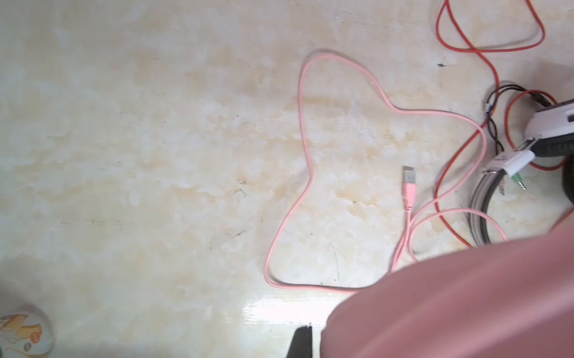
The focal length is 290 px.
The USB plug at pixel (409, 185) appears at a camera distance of 0.35 m.
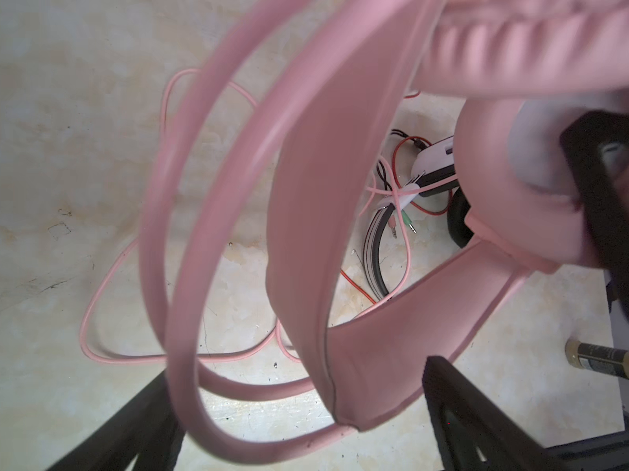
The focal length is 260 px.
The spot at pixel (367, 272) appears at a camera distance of 0.32 m.
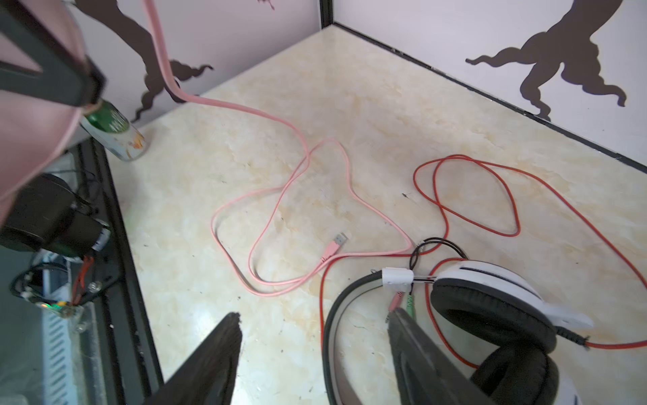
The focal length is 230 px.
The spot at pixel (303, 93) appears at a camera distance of 0.55 m.
